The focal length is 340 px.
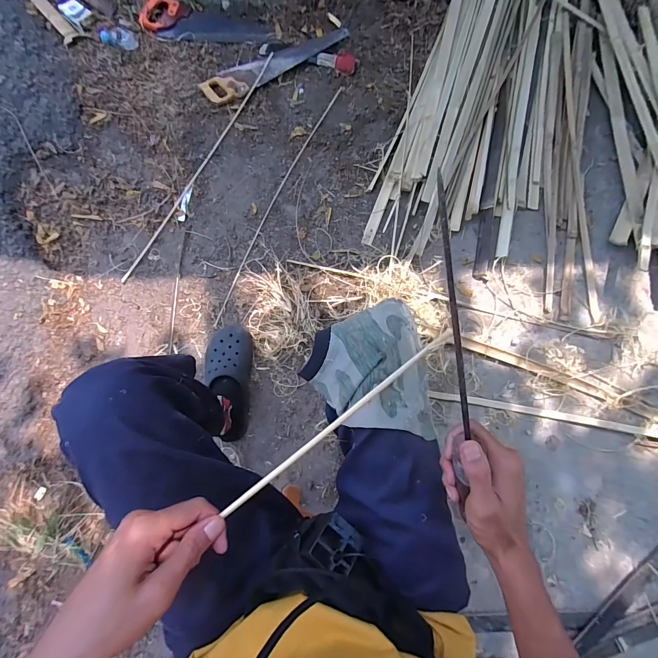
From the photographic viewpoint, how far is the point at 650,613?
0.73m

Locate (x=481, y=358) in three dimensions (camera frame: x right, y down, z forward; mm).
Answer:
(400, 78, 902)

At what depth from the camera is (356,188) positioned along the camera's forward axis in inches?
42.40

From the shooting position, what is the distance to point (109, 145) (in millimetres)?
1107

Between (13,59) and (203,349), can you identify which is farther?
(13,59)

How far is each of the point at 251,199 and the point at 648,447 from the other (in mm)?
1239

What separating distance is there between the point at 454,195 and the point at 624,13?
0.92m

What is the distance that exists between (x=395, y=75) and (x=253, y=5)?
0.61 meters

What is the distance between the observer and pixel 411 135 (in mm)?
1071

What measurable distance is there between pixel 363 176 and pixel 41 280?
98.8 centimetres

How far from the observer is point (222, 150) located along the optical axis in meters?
1.12

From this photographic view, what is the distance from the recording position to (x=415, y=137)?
1064 millimetres

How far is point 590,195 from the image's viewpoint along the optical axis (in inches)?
41.90

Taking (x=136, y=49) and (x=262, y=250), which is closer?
(x=262, y=250)

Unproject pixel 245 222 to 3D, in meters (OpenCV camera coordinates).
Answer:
(-0.253, -0.323, 1.046)

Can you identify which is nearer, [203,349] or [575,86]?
[203,349]

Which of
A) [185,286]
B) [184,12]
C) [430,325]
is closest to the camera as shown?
[430,325]

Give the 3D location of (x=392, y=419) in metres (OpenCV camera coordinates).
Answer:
(0.078, 0.110, 0.419)

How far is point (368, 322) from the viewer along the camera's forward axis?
0.43 m

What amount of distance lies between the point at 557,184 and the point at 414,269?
0.52 meters

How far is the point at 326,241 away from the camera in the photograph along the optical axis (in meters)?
1.02

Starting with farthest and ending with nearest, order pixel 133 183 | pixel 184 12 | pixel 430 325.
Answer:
pixel 184 12 → pixel 133 183 → pixel 430 325

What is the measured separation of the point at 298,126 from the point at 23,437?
118.1 centimetres
